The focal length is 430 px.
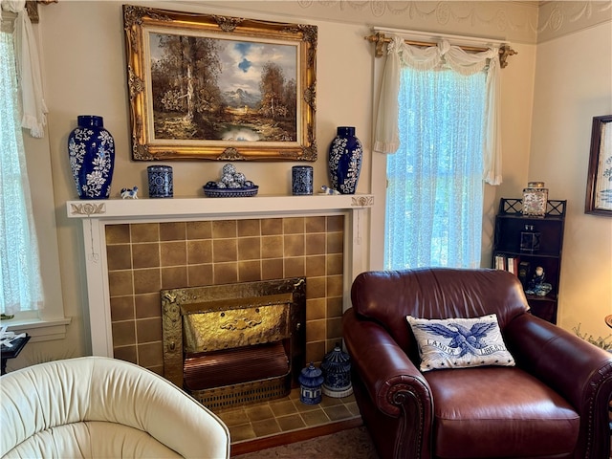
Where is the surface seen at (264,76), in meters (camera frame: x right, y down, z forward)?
(-0.25, -0.91, 2.55)

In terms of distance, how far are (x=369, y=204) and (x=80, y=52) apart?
181 centimetres

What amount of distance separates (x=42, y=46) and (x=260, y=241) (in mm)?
1526

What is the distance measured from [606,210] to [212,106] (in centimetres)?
253

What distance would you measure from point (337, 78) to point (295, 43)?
338 mm

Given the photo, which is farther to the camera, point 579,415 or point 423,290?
point 423,290

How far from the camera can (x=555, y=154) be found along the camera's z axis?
3072 millimetres

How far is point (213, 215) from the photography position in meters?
2.49

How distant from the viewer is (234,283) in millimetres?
2596

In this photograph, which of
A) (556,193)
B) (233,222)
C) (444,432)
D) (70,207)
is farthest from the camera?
(556,193)

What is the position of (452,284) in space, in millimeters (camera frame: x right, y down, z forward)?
(835, 313, 2434)

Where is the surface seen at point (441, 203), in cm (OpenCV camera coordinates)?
(96, -19, 304)

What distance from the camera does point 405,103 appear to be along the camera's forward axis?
9.33ft

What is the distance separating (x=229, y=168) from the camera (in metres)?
2.45

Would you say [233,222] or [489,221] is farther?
[489,221]

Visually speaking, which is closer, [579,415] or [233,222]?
[579,415]

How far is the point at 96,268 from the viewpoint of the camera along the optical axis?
227cm

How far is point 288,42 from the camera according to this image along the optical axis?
2561mm

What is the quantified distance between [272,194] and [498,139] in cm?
167

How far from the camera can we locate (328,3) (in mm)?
2605

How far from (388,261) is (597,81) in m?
1.78

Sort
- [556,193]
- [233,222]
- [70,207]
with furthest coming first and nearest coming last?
[556,193] > [233,222] > [70,207]

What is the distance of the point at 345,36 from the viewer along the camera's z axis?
2.68 m
